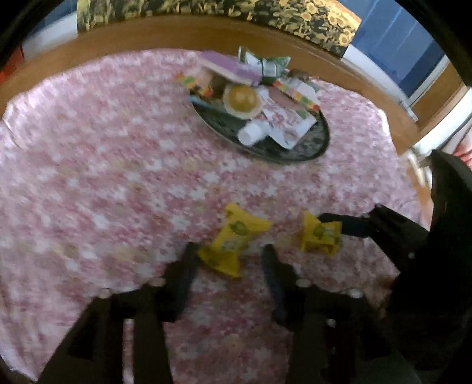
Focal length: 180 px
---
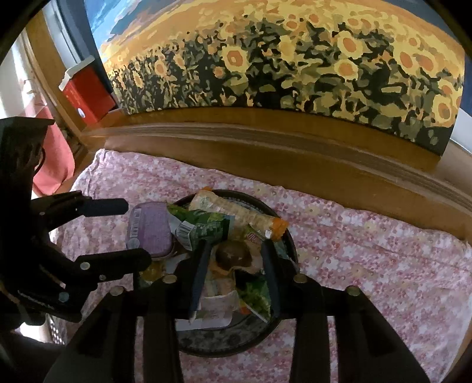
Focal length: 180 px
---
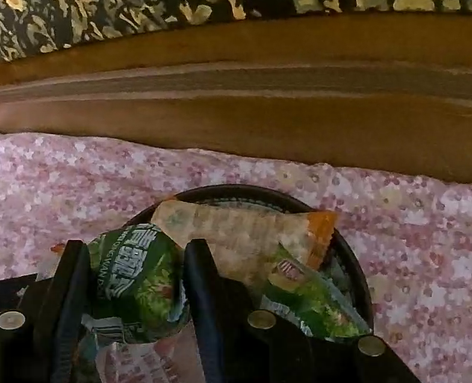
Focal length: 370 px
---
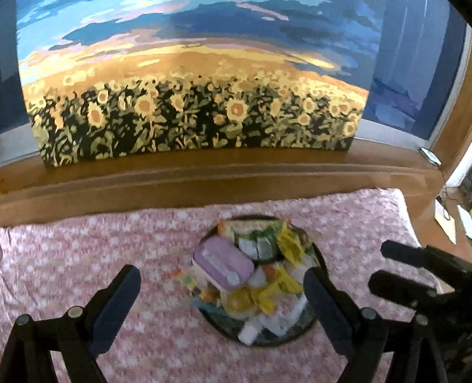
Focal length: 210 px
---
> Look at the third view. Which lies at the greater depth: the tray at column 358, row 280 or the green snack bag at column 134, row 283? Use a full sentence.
Measured from the camera, the farther of the tray at column 358, row 280 and the green snack bag at column 134, row 283 is the tray.
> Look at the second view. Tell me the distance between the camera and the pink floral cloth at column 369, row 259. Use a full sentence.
Seen from the camera, the pink floral cloth at column 369, row 259 lies at a depth of 12.7 cm.
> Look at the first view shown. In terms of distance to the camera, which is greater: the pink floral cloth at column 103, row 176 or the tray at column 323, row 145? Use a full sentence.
For the pink floral cloth at column 103, row 176 versus the tray at column 323, row 145, the deeper object is the tray.
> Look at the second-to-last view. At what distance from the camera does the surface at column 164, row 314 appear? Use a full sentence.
The depth of the surface at column 164, row 314 is 10.9 cm.
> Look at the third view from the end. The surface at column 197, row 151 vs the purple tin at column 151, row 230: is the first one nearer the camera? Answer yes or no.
No.
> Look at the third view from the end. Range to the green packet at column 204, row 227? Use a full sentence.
Measured from the camera, the green packet at column 204, row 227 is 13.4 cm away.
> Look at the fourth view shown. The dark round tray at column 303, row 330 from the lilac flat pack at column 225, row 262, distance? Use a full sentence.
The segment joining the dark round tray at column 303, row 330 and the lilac flat pack at column 225, row 262 has a length of 12.6 cm.
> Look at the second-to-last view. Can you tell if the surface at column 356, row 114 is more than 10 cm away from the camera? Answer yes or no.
Yes.
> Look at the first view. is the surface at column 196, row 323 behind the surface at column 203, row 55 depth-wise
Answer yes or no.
No.
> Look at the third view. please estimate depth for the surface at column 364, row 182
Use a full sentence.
The distance from the camera to the surface at column 364, row 182 is 18.6 cm.
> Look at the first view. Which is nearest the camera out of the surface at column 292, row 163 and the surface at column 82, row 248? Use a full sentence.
In the comparison between the surface at column 292, row 163 and the surface at column 82, row 248, the closer to the camera is the surface at column 82, row 248.
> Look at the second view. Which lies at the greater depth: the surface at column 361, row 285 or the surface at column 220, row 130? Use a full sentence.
Given the surface at column 361, row 285 and the surface at column 220, row 130, the farther one from the lens is the surface at column 220, row 130.
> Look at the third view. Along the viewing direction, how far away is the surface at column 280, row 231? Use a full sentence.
The range from the camera to the surface at column 280, row 231 is 18.4 cm.
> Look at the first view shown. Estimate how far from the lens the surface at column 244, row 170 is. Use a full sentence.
The estimated depth of the surface at column 244, row 170 from the camera is 15.3 cm.
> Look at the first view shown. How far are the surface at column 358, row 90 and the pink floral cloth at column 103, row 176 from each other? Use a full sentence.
The direct distance between the surface at column 358, row 90 and the pink floral cloth at column 103, row 176 works out to 47.0 cm.
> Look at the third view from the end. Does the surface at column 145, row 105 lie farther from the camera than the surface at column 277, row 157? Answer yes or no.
Yes.
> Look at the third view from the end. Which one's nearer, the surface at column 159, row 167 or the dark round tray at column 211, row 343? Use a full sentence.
Depth-wise, of the surface at column 159, row 167 and the dark round tray at column 211, row 343, the nearer is the dark round tray at column 211, row 343.
